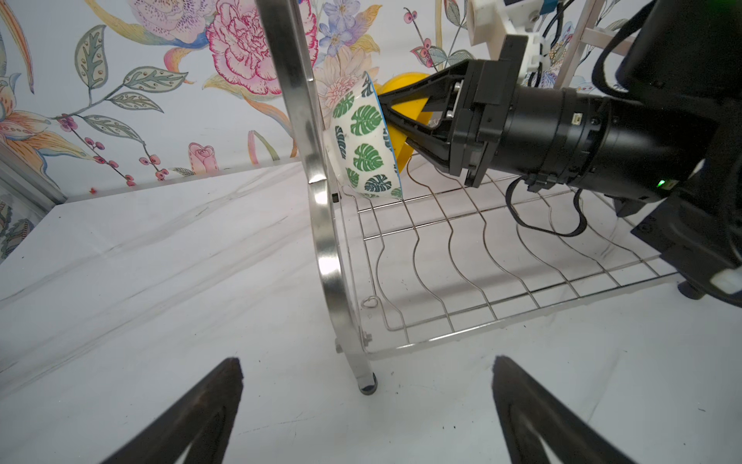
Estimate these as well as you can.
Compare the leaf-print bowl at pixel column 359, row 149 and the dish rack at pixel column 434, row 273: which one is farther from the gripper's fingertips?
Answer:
The dish rack
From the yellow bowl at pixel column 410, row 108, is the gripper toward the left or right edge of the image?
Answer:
Left
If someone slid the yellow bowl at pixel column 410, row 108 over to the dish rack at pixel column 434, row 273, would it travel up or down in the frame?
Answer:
Down
